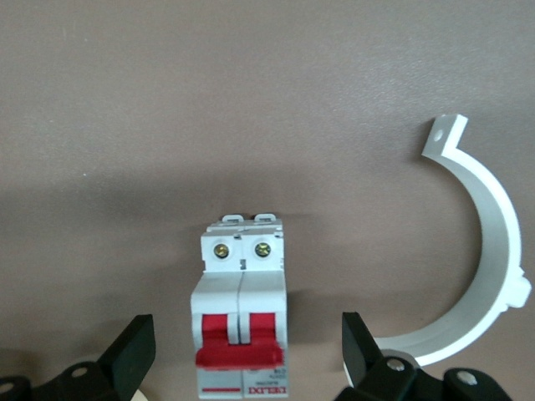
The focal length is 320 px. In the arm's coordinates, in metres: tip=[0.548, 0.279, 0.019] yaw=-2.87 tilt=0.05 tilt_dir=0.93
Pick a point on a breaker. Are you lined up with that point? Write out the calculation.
Breaker: pixel (238, 296)
Going straight down, the gripper lands at: (248, 319)
Gap right in the picture ≈ 0.001 m
Gap up in the picture ≈ 0.031 m
Picture right, in the arm's axes = (cos(yaw), sin(yaw)) = (cos(-2.87), sin(-2.87)) = (-0.963, -0.268)
Picture up, in the arm's axes = (-sin(yaw), cos(yaw)) = (0.268, -0.963)
Move = gap right × picture right + gap up × picture up = 0.001 × (-0.963, -0.268) + 0.031 × (0.268, -0.963) = (0.007, -0.030) m
Target = tip + move = (0.548, 0.279) + (0.007, -0.030) = (0.555, 0.249) m
Distance to move = √(0.007² + (-0.030)²) = 0.031 m
Lined up (within 0.02 m)? 0.031 ≥ 0.02, so no
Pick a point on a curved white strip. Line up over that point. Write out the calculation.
Curved white strip: pixel (500, 287)
Going straight down, the gripper lands at: (248, 319)
Gap right in the picture ≈ 0.129 m
Gap up in the picture ≈ 0.014 m
Picture right, in the arm's axes = (cos(yaw), sin(yaw)) = (cos(-2.87), sin(-2.87)) = (-0.963, -0.268)
Picture up, in the arm's axes = (-sin(yaw), cos(yaw)) = (0.268, -0.963)
Move = gap right × picture right + gap up × picture up = 0.129 × (-0.963, -0.268) + 0.014 × (0.268, -0.963) = (-0.120, -0.048) m
Target = tip + move = (0.548, 0.279) + (-0.120, -0.048) = (0.428, 0.231) m
Distance to move = √((-0.120)² + (-0.048)²) = 0.129 m
Lined up to begin with (within 0.02 m)? 0.129 ≥ 0.02, so no
